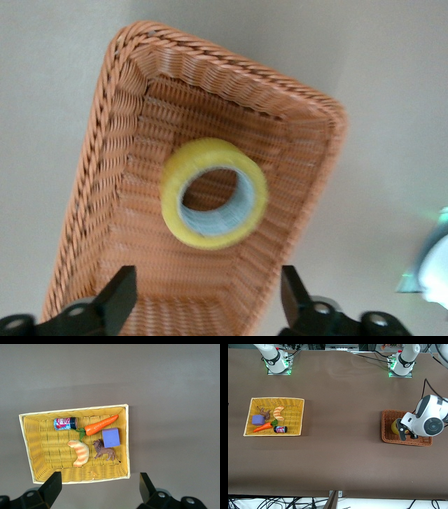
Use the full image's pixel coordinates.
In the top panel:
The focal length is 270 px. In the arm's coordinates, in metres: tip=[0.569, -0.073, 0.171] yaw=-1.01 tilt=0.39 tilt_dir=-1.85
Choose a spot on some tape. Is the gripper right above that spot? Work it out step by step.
Tape: at (210, 241)
Going straight down, the gripper lands at: (178, 175)
Gap right in the picture ≈ 0.022 m
Gap up in the picture ≈ -0.059 m
Picture right, in the arm's axes = (cos(yaw), sin(yaw)) = (cos(-1.01), sin(-1.01)) = (0.532, -0.847)
Picture up, in the arm's axes = (-sin(yaw), cos(yaw)) = (0.847, 0.532)
Move = gap right × picture right + gap up × picture up = 0.022 × (0.532, -0.847) + (-0.059) × (0.847, 0.532) = (-0.038, -0.050) m
Target = tip + move = (0.569, -0.073) + (-0.038, -0.050) = (0.531, -0.123) m
Distance to move = √((-0.038)² + (-0.050)²) = 0.063 m
Lined up (within 0.02 m)? 0.063 ≥ 0.02, so no
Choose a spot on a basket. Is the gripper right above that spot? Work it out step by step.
Basket: at (231, 66)
Going straight down, the gripper lands at: (178, 175)
Gap right in the picture ≈ 0.048 m
Gap up in the picture ≈ 0.115 m
Picture right, in the arm's axes = (cos(yaw), sin(yaw)) = (cos(-1.01), sin(-1.01)) = (0.532, -0.847)
Picture up, in the arm's axes = (-sin(yaw), cos(yaw)) = (0.847, 0.532)
Move = gap right × picture right + gap up × picture up = 0.048 × (0.532, -0.847) + 0.115 × (0.847, 0.532) = (0.123, 0.021) m
Target = tip + move = (0.569, -0.073) + (0.123, 0.021) = (0.692, -0.052) m
Distance to move = √(0.123² + 0.021²) = 0.125 m
Lined up (within 0.02 m)? 0.125 ≥ 0.02, so no
